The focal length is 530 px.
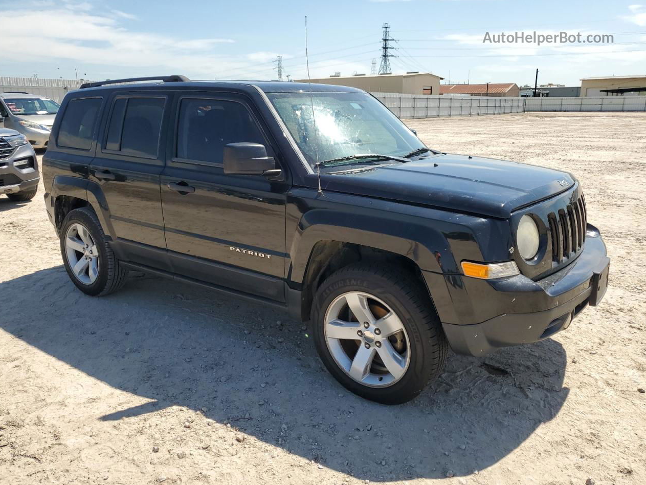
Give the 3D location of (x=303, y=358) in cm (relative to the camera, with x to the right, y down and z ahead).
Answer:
(-15, 86, 395)

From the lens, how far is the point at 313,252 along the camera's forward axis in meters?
3.45

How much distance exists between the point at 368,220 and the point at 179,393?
170cm

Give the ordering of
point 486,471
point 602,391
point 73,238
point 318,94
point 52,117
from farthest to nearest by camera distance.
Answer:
point 52,117, point 73,238, point 318,94, point 602,391, point 486,471

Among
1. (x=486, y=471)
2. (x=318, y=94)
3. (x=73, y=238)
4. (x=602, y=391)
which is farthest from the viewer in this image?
(x=73, y=238)

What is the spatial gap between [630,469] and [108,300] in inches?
172

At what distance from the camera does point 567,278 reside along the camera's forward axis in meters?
3.13

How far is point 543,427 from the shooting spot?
3.10 metres

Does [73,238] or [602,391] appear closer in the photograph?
[602,391]

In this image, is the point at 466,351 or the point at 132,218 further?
the point at 132,218

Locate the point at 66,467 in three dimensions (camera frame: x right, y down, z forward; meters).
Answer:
(-1.37, 1.20, 2.82)

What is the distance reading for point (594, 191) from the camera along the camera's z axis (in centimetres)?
1005

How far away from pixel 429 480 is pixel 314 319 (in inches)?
48.1

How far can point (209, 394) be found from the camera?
3.49 meters

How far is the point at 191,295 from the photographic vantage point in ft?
16.9

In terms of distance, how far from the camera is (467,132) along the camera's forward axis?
1115 inches

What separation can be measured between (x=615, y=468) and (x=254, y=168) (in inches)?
102

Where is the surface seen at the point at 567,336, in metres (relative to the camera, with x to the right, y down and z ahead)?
(1.94, 0.74, 4.20)

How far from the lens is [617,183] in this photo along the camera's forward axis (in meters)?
11.0

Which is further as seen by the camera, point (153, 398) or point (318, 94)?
point (318, 94)

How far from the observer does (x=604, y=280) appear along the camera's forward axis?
11.4ft

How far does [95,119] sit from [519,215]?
3.85m

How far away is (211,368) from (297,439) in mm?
1034
